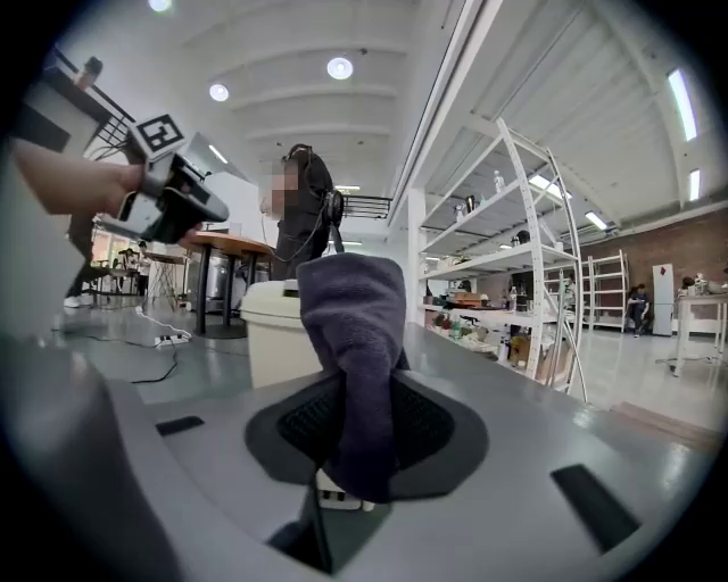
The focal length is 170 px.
depth of pixel column 369, row 202
Give it in feet. 17.9 feet
depth of pixel column 338, row 171
Give it in feet. 20.4 feet
depth of pixel column 391, row 214
Give it in feet. 14.2 feet
depth of pixel column 506, row 384
Give it in feet. 2.0 feet
depth of pixel column 416, row 247
Give it in feet. 8.6 feet
depth of pixel column 463, row 191
Give it in feet. 5.1 feet
